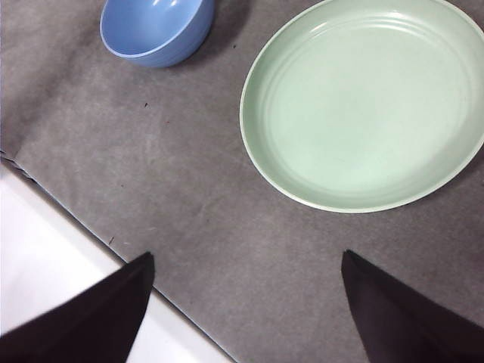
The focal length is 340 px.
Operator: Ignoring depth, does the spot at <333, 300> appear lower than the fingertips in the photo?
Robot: Yes.
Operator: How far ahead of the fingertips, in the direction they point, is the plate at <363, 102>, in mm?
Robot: 200 mm in the pointing direction.
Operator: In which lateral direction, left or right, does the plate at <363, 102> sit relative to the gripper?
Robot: That's right.
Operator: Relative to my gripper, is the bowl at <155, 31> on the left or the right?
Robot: Going by the photo, left.
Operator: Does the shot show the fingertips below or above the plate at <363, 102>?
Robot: The fingertips appear below the plate at <363, 102> in the shot.
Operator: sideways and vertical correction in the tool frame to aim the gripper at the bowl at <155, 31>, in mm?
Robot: To center the bowl at <155, 31> on the tool axis, the gripper moves 114 mm left and 91 mm up.
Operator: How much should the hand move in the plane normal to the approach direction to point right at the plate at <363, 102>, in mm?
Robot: The gripper should go 101 mm right and 27 mm up.
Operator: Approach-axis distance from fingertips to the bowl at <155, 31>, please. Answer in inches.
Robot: 14.0 in forward.
